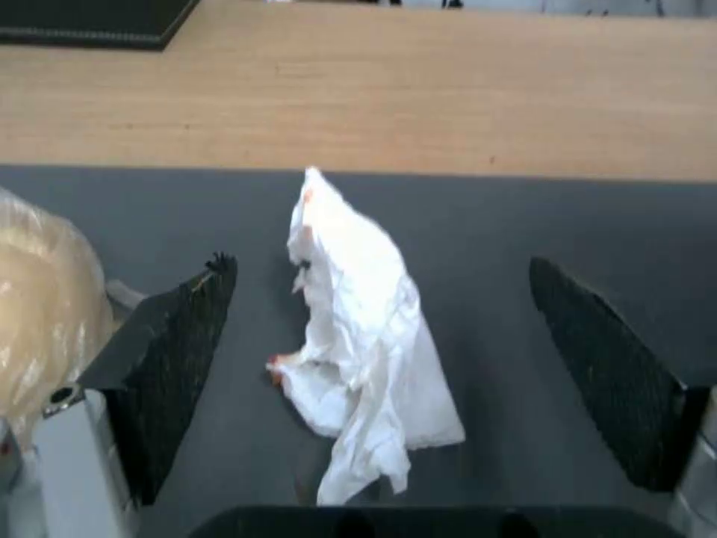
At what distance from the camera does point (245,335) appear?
In camera coordinates, point (245,335) has a depth of 146 millimetres.
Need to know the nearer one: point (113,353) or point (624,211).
Weighing point (113,353) against point (624,211) for camera distance, the nearer is point (113,353).
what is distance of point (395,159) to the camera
Point (395,159) is at a depth of 225 millimetres.
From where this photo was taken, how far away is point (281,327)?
Seen from the camera, point (281,327) lies at a depth of 150 millimetres.
